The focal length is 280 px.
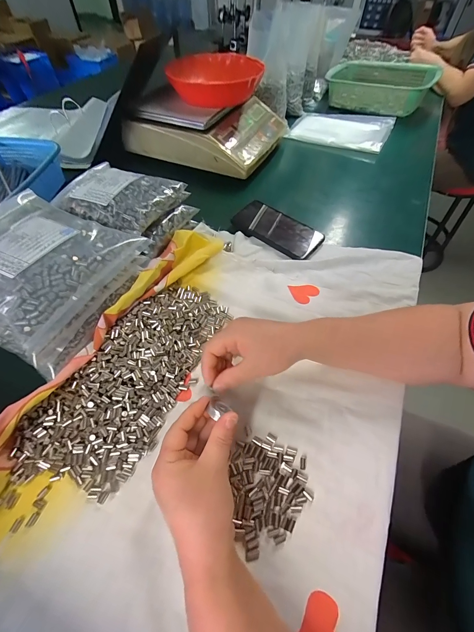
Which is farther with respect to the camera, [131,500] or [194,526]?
[131,500]

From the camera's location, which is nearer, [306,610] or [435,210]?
[306,610]

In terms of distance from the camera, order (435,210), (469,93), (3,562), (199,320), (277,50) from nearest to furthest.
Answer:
(3,562) < (199,320) < (277,50) < (469,93) < (435,210)

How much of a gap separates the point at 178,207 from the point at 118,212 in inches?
4.15

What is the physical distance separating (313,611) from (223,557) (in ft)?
0.315

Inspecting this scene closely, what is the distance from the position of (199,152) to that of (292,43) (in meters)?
0.490

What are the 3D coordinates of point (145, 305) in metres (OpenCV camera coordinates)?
(-0.132, -0.015, 0.398)

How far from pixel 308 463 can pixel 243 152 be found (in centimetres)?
60.5

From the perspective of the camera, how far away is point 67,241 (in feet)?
1.112

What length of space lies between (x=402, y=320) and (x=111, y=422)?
0.343m

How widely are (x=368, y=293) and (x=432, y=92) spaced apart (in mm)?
855

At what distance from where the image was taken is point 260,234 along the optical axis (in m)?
0.491

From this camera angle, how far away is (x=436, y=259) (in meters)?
1.447

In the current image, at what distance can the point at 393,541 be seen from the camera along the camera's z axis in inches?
18.69

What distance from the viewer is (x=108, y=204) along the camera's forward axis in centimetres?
39.8

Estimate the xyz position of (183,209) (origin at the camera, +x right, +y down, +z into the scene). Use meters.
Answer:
(-0.092, -0.181, 0.470)

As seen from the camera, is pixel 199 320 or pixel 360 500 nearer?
pixel 360 500

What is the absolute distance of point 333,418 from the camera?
31.5 cm

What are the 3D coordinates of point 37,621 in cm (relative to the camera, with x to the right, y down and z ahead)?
(-16.0, 24.5, 22.2)

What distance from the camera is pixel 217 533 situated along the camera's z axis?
21.0 centimetres

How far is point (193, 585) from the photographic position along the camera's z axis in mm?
193

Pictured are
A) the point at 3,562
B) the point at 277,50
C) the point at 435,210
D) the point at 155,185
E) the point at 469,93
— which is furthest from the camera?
the point at 435,210

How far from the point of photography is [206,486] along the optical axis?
0.724 feet
